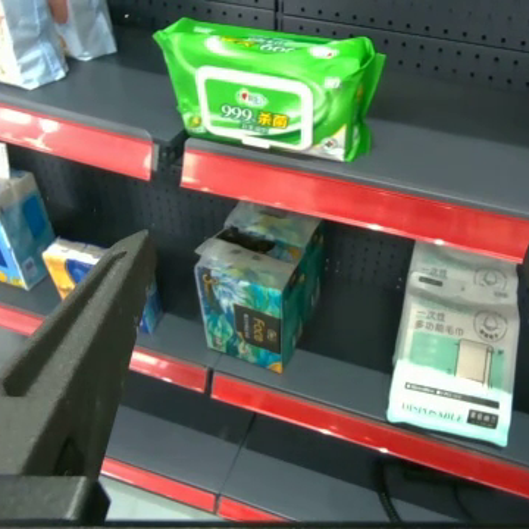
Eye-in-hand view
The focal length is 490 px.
the green wipes pack, width
(Unit: centimeters) Just the number.
Answer:
10.6
